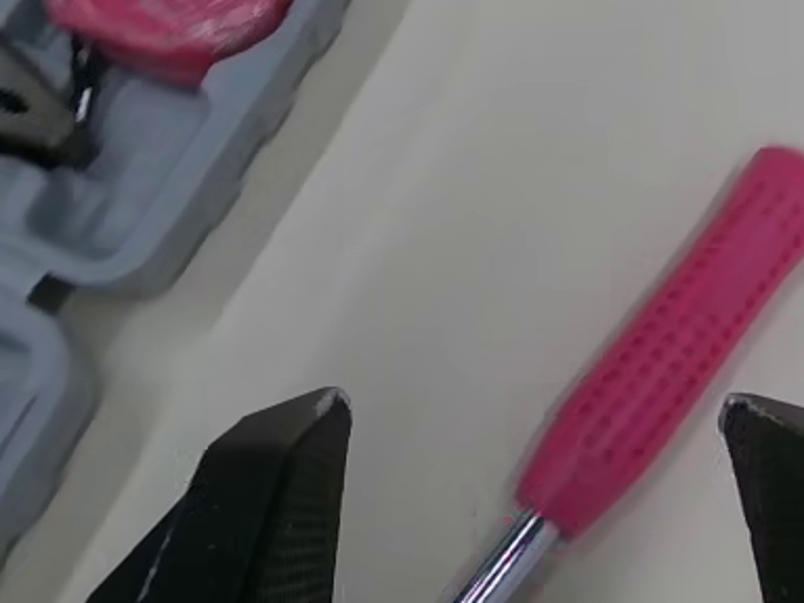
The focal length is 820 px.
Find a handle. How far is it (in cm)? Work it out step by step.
Location: (628, 406)
Opposite edges: (639, 311), (715, 371)
Size in pixels = √((715 − 639)² + (371 − 311)²) = 97 px
Real size ≈ 2.1 cm
Distance from the camera = focal length × real size ÷ size in pixels = 820 × 2.1 ÷ 97 = 17.8 cm
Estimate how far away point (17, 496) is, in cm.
15.7
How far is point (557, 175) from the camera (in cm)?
19.8
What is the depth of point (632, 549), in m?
0.171
